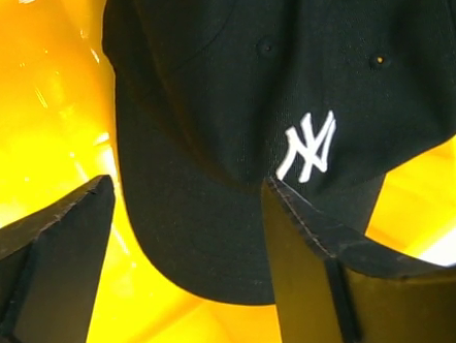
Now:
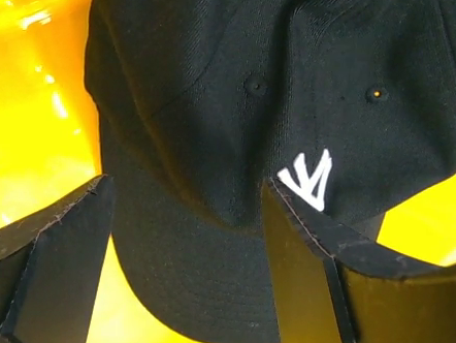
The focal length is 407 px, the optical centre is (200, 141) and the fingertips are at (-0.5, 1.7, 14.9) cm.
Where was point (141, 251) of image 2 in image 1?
[152, 210]
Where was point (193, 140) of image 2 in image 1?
[208, 97]
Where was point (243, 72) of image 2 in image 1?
[256, 34]
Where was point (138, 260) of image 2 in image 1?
[149, 220]
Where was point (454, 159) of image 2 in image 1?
[451, 123]
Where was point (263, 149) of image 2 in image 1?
[273, 108]
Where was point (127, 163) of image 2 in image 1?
[141, 125]
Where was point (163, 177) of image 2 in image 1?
[176, 134]
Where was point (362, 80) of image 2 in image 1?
[366, 45]
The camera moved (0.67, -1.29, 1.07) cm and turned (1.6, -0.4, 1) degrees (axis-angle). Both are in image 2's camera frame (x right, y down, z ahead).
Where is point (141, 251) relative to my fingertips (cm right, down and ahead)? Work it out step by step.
Same point in image 1: (152, 210)
Lens distortion: small
With the camera's turn undone = (152, 210) rotated by (-1.6, 0.4, -1) degrees = (156, 222)
Disparity in y = 222 - 251 = -29 px
Pixels from centre = 222 - 141 = 81 px
Depth = (focal length * move down - pixels from centre * move ahead) / disparity = (407 * (-1.29) - 81 * 1.07) / (-29) = (-525.03 - 86.67) / (-29) = -611.7 / (-29) = 21.1 cm
Right of the camera = (x - centre x) * depth / focal length = (141 - 200) * 21.1 / 407 = -3.1 cm
Down from the camera = (y - centre y) * depth / focal length = (251 - 141) * 21.1 / 407 = 5.7 cm
From the fingertips = (right, down, depth) - fingertips = (-3.1, 5.7, 21.1) - (-0.5, 1.7, 14.9) = (-2.6, 4.0, 6.2) cm
Would the fingertips close on that exact spot? no
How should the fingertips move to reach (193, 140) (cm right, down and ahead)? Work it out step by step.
Same point in image 1: (208, 97)
Lens distortion: small
With the camera's turn undone = (208, 97) rotated by (-1.6, 0.4, -1) degrees = (210, 108)
Disparity in y = 108 - 140 = -32 px
Pixels from centre = 108 - 141 = -33 px
Depth = (focal length * move down - pixels from centre * move ahead) / disparity = (407 * (-1.29) - (-33) * 1.07) / (-32) = (-525.03 - (-35.31)) / (-32) = -489.72 / (-32) = 15.3 cm
Right of the camera = (x - centre x) * depth / focal length = (193 - 200) * 15.3 / 407 = -0.3 cm
Down from the camera = (y - centre y) * depth / focal length = (140 - 141) * 15.3 / 407 = 0.0 cm
From the fingertips = (right, down, depth) - fingertips = (-0.3, 0.0, 15.3) - (-0.5, 1.7, 14.9) = (0.2, -1.7, 0.4) cm
Would the fingertips close on that exact spot? no
